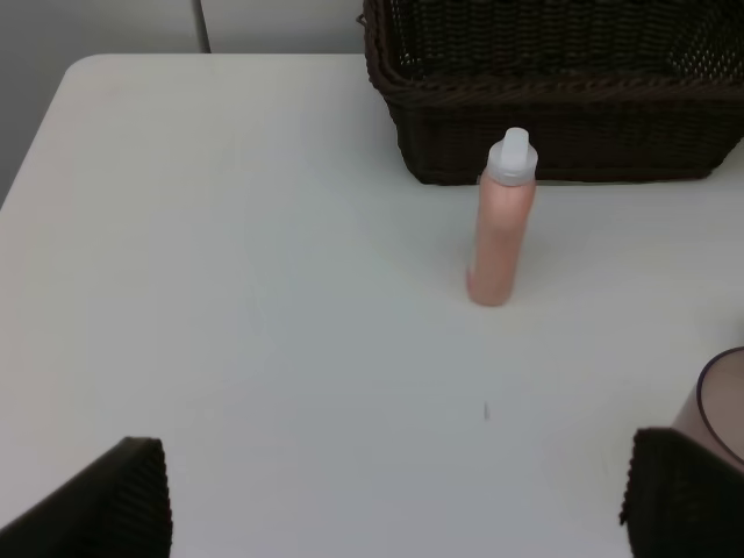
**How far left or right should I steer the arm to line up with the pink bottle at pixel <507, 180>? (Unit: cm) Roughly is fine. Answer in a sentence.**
The left-right offset of the pink bottle at pixel <507, 180> with respect to the end effector is 7 centimetres right.

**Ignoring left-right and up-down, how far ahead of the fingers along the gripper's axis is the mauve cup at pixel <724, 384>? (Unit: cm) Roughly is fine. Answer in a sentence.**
The approach depth from the fingertips to the mauve cup at pixel <724, 384> is about 18 centimetres.

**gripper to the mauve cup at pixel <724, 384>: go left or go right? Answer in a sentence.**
Relative to the end effector, the mauve cup at pixel <724, 384> falls on the right.

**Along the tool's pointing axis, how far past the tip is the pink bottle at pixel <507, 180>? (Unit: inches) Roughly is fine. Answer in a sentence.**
Projected onto the approach axis, the distance from the fingertips to the pink bottle at pixel <507, 180> comes to 11 inches.

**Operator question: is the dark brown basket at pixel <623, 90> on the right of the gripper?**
yes

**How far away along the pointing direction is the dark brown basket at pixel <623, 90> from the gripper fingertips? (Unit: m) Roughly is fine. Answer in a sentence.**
The fingertips would draw even with the dark brown basket at pixel <623, 90> after a forward move of 0.37 metres.

